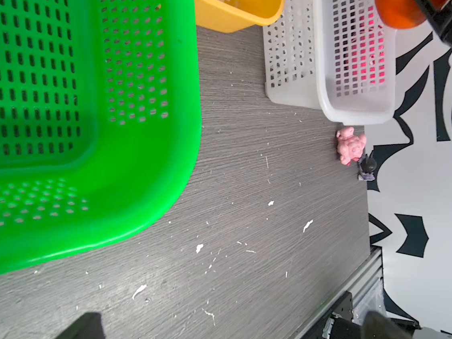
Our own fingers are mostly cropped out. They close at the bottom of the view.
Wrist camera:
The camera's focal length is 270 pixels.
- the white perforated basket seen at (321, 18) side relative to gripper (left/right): right
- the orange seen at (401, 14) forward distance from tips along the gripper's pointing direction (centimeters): 25.3
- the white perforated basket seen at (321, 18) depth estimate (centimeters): 27.5
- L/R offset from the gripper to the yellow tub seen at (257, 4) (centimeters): 3.6 right
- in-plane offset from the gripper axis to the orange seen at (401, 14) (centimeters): 18.0 right and 10.3 up
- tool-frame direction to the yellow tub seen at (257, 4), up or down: up
